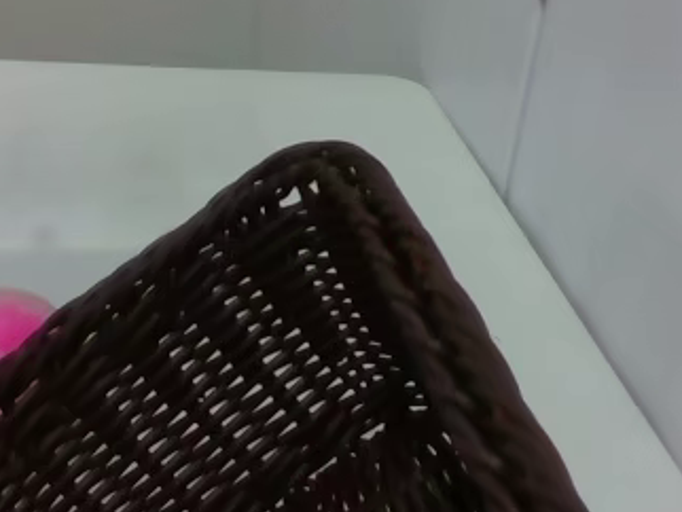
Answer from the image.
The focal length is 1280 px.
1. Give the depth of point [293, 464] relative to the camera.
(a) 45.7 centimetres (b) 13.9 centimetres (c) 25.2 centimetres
(a) 45.7 centimetres
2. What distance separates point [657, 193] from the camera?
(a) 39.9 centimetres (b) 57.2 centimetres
(b) 57.2 centimetres
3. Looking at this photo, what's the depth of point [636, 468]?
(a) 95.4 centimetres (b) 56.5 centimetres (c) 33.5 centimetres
(b) 56.5 centimetres
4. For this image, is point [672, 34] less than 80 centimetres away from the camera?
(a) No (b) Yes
(b) Yes
